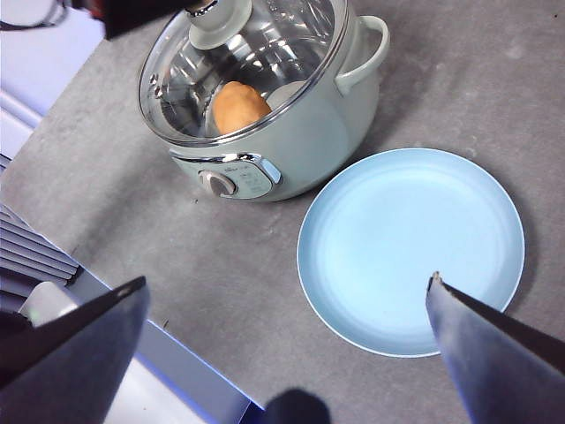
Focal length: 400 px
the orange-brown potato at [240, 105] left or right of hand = left
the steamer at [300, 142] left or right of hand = right
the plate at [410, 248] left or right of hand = right
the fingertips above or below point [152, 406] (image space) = above
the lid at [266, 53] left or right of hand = left
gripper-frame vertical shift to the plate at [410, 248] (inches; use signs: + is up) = -3.9
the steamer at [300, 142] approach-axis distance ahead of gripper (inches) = 10.2
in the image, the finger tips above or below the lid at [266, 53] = below
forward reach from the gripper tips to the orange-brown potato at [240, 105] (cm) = 30.7
